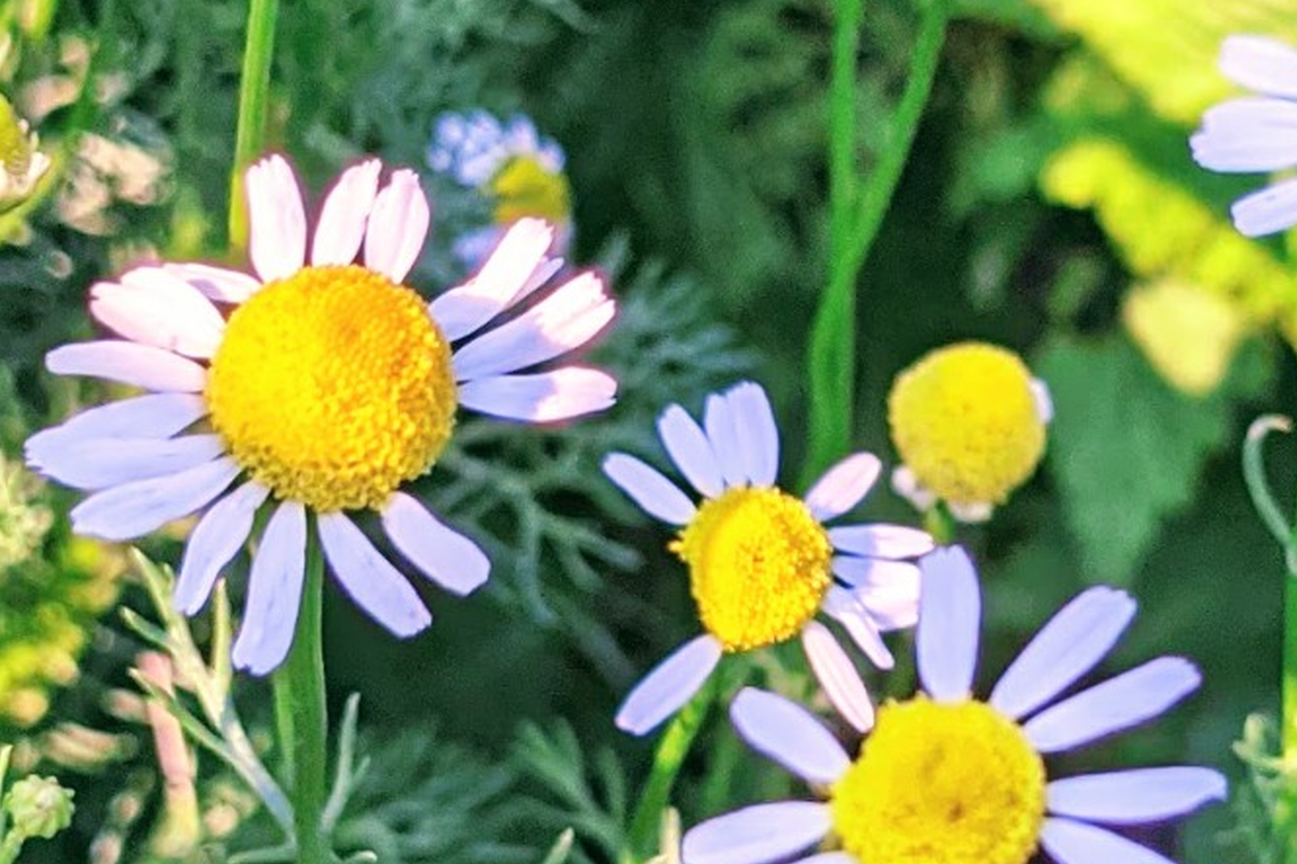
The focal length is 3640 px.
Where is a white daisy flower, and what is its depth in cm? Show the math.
Position in the image: (314, 398)
Opposite edges: (77, 506), (595, 277)
Span in pixels = √((595 - 77)² + (506 - 277)²) = 566 px
Physical span ≈ 2.0 cm
Distance from the camera = focal length × physical span / span in pixels = 3640 × 2.0 / 566 = 12.9 cm
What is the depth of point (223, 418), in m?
0.131
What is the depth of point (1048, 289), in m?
0.225
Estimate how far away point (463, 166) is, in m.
0.190
